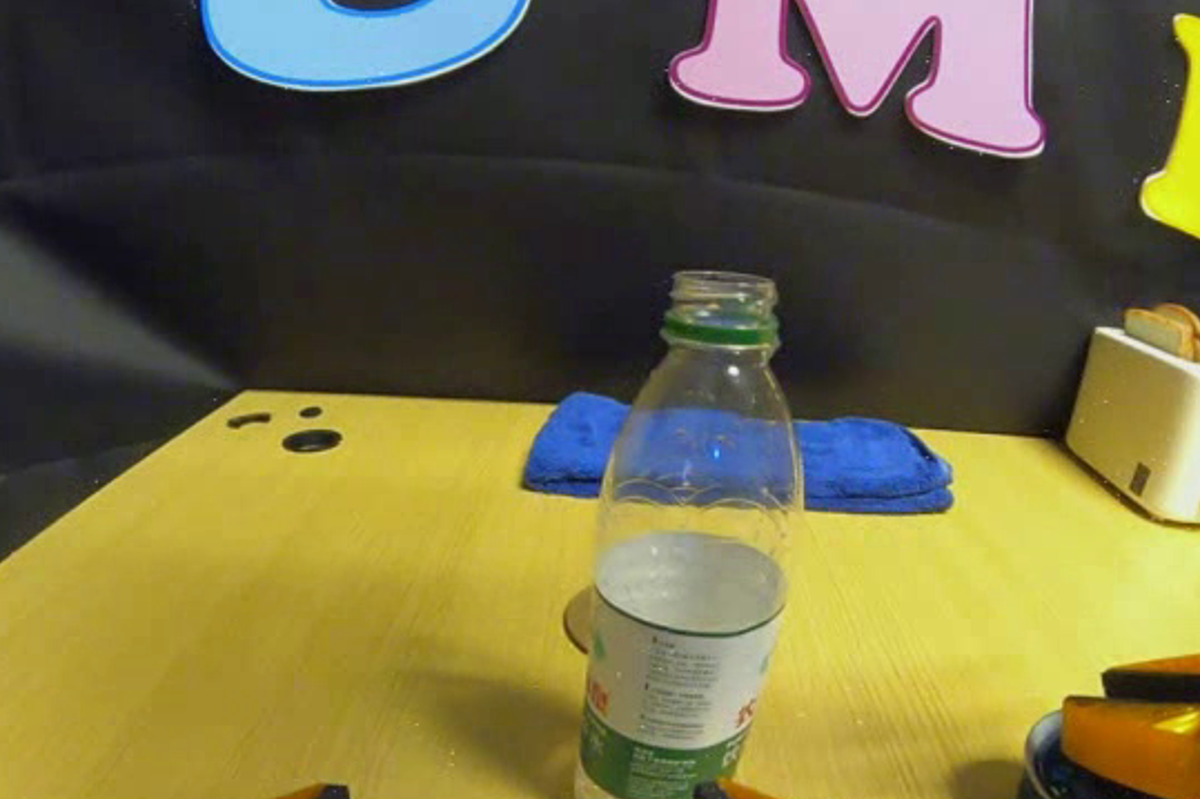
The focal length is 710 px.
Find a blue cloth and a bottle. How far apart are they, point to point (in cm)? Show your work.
Blue cloth: pixel (878, 472), depth ≈ 47.2 cm
Bottle: pixel (700, 499), depth ≈ 17.1 cm
Offset in the image plane ≈ 22.2 cm
Depth offset = 47.2 - 17.1 = 30.1 cm
Total distance = √(offset in the image plane² + depth offset²) = √(22.2² + 30.1²) = 37.4 cm
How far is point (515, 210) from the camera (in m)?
0.537
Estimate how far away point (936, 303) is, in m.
0.541
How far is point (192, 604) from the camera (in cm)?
36.9
